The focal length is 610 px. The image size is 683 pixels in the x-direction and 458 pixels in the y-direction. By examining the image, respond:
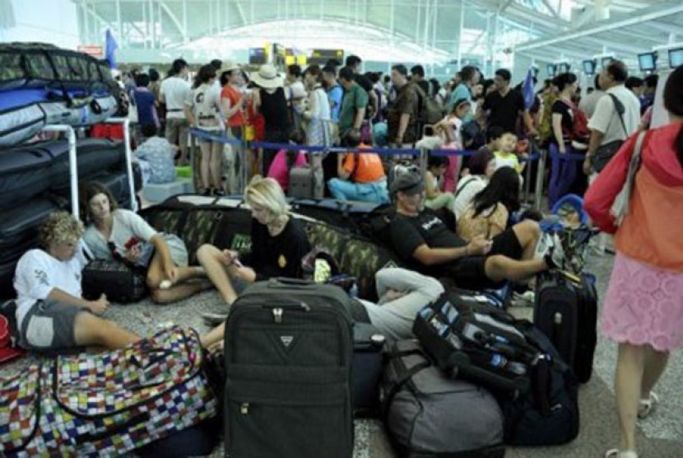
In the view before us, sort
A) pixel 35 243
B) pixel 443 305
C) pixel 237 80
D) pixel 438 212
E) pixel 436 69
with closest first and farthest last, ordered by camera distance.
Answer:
pixel 443 305 < pixel 35 243 < pixel 438 212 < pixel 237 80 < pixel 436 69

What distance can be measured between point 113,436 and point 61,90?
2613 mm

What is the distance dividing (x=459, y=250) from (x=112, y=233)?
2.26m

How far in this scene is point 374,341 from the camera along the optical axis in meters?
2.57

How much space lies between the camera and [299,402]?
6.75 feet

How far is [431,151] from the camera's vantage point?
19.7ft

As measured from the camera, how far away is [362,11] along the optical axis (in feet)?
80.0

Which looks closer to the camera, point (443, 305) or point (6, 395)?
point (6, 395)

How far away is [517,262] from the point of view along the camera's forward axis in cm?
349

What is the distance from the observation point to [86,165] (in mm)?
4367

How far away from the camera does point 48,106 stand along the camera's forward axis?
373cm

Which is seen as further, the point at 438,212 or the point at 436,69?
the point at 436,69

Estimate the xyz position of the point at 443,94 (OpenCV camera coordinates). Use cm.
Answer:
(202, -265, 1197)

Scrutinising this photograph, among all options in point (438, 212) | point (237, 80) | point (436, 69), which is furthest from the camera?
point (436, 69)

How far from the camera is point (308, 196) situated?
632cm

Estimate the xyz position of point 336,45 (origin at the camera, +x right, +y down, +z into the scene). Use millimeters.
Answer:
(-213, -7281, 24188)

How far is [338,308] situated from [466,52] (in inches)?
943

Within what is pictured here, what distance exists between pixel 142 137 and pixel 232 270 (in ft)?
23.7

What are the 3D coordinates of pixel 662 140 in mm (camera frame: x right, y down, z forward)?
(1111, -306, 2104)

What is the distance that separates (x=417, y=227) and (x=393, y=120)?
13.4 ft

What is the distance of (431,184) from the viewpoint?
18.0 feet

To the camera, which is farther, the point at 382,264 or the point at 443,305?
the point at 382,264

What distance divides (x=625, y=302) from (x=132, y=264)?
293 centimetres
